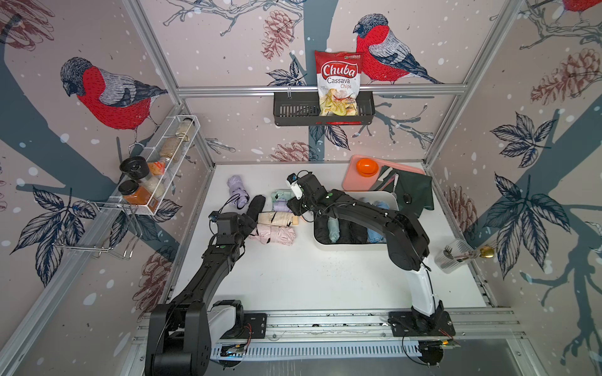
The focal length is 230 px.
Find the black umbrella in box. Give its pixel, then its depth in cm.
(320, 223), 92.6 cm
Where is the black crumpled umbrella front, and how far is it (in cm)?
(358, 232), 91.1 cm
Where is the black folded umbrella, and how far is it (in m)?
(346, 227), 0.924 m
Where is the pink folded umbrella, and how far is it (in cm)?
(266, 234), 90.8 cm
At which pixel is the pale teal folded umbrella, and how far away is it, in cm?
(334, 232), 89.6 cm
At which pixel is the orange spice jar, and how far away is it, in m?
(133, 193), 0.604 m
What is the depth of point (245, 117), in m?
1.087
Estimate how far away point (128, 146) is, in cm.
73.6
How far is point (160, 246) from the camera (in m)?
0.874
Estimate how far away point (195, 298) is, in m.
0.449
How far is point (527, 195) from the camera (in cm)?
71.3
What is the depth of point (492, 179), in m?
0.833
